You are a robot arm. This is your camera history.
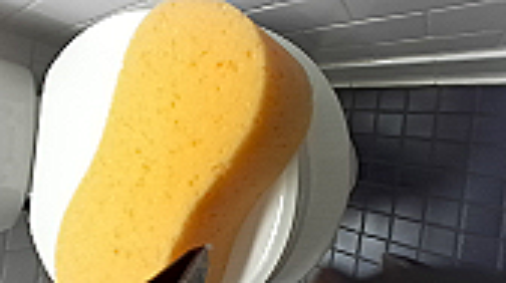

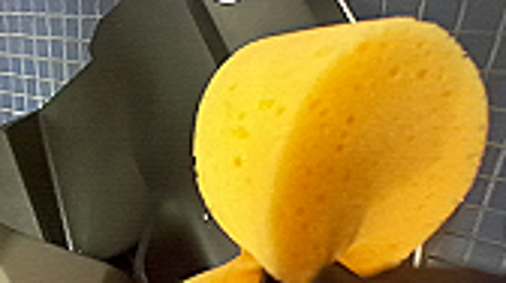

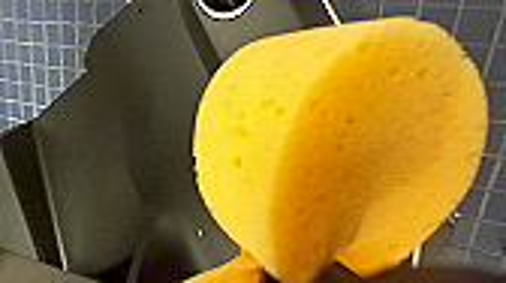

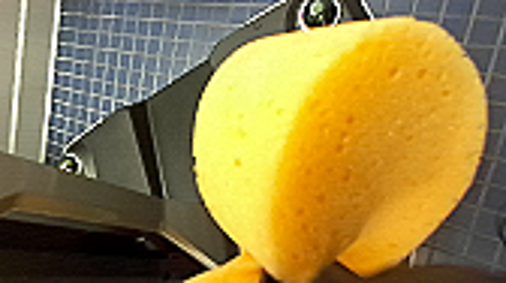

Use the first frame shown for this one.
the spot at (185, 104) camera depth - 5.7 inches
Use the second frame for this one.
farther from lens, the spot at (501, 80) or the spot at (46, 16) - The spot at (46, 16)
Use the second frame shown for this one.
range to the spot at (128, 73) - 10.5 inches
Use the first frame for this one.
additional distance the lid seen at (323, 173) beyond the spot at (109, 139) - 1.1 inches
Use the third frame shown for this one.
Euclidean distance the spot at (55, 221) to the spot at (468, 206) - 24.9 inches
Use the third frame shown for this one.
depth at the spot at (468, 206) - 17.0 inches
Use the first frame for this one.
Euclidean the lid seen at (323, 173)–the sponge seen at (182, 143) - 4.7 inches
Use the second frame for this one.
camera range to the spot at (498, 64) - 15.1 inches
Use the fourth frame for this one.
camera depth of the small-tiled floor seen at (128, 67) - 33.1 inches
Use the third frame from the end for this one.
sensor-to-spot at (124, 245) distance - 12.6 inches
